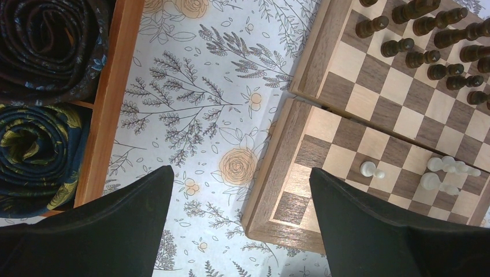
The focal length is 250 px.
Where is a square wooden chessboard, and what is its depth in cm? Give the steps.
Pixel: (361, 83)
Edge pixels: (388, 131), (425, 35)
Size in the image = sqrt((425 - 388)^2 + (131 - 35)^2) = 103 px
Real size: about 10.2 cm
Depth = focal length * real size / size in the image = 250 * 10.2 / 103 = 24.8 cm
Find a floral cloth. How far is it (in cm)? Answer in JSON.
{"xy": [53, 30], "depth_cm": 17.8}
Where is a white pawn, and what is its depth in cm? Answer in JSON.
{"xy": [370, 171], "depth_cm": 25.2}
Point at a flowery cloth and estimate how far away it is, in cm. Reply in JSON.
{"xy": [218, 51], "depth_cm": 23.3}
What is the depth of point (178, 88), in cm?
23.2
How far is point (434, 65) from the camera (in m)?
0.251
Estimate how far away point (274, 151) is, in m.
0.238
